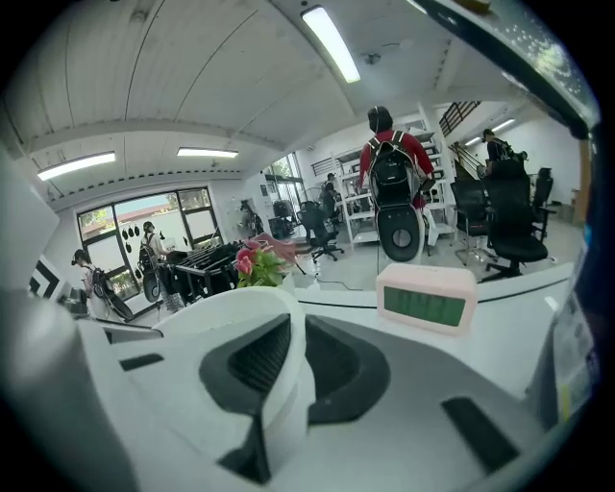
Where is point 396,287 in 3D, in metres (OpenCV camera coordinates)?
(0.135, 0.058, 0.173)

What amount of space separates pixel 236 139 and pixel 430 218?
3484 millimetres

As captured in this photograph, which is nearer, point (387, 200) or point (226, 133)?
point (387, 200)

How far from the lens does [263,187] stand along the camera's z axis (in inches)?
190.01

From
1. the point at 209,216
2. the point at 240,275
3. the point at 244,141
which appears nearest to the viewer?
the point at 240,275

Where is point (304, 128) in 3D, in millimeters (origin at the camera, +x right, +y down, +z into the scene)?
(131, -2667, 2751)

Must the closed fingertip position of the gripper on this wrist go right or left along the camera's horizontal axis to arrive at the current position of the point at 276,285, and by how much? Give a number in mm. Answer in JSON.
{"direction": "left", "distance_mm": 36}

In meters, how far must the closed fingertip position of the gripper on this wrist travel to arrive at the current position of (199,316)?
0.14

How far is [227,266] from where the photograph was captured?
0.62 meters

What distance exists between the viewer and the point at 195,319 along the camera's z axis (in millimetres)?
157

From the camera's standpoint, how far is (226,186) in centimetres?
393.6

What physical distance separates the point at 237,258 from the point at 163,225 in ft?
13.49

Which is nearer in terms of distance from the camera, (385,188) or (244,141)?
(385,188)

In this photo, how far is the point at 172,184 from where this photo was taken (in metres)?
2.82

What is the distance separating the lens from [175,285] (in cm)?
83.0

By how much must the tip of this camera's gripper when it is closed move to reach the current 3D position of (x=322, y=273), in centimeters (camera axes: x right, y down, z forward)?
(37.6, 37.0, 208.9)

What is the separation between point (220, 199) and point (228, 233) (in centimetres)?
104.0

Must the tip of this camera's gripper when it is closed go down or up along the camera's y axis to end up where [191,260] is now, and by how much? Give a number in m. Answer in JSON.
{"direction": "down", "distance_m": 0.050}

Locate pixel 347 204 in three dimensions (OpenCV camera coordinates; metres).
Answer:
(1.029, -0.882, 2.898)

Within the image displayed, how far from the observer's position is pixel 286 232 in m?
4.93

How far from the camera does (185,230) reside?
3.26m

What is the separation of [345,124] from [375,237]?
8.376 ft

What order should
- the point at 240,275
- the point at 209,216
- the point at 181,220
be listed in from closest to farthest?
1. the point at 240,275
2. the point at 181,220
3. the point at 209,216

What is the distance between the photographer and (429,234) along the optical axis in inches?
62.34

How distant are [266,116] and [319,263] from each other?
2869 mm

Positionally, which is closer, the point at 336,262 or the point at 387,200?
the point at 387,200

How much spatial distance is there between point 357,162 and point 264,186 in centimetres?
335.3
